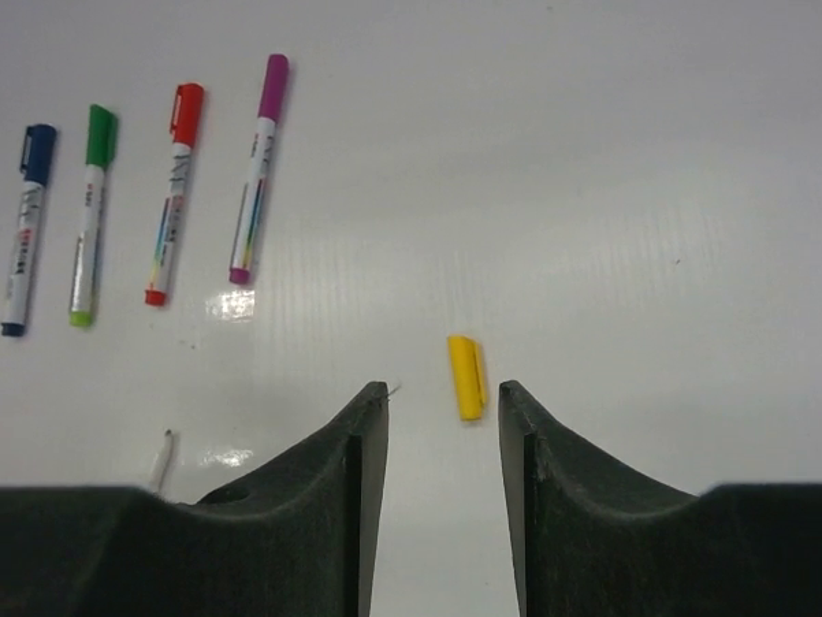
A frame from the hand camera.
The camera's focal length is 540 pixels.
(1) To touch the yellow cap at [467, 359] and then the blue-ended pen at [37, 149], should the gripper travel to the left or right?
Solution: left
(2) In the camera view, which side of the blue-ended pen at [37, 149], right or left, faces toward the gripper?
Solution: right
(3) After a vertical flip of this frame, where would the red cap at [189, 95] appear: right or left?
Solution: left
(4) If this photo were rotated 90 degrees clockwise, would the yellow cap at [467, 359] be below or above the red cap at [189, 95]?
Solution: below
